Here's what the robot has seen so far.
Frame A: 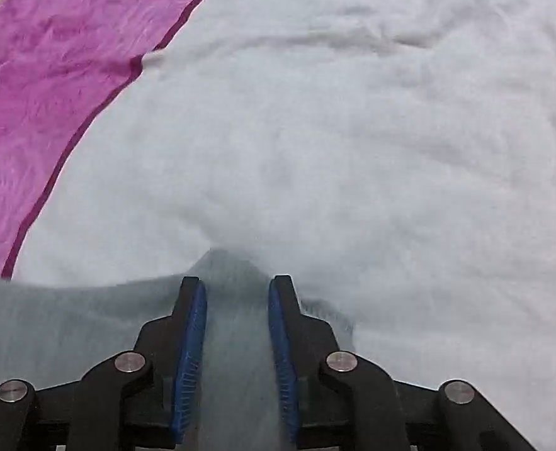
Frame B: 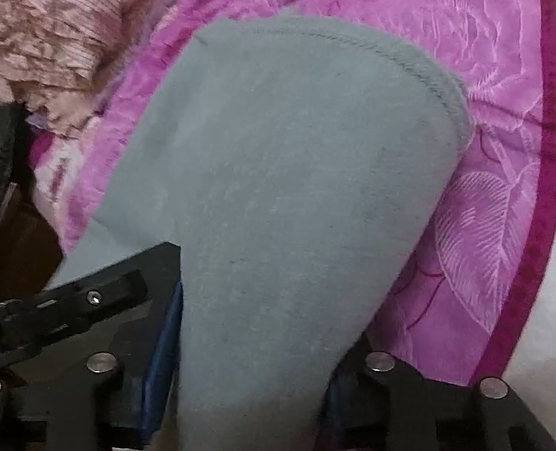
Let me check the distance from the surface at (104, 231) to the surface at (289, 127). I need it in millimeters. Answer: Around 123 mm.
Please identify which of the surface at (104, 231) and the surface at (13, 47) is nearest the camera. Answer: The surface at (104, 231), I think.
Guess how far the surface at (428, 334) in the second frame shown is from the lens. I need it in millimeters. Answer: Roughly 108 mm from the viewpoint.
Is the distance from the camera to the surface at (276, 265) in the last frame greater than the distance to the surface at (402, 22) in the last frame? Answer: no
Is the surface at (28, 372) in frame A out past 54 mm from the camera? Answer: yes
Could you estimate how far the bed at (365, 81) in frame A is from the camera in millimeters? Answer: About 159 mm from the camera.
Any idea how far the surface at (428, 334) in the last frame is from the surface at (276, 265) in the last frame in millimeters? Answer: roughly 54 mm
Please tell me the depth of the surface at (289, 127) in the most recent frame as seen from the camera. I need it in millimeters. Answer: About 101 mm.
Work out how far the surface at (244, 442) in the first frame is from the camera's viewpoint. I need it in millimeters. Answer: About 98 mm from the camera.
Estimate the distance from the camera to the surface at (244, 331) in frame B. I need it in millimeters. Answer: 90 mm or so.
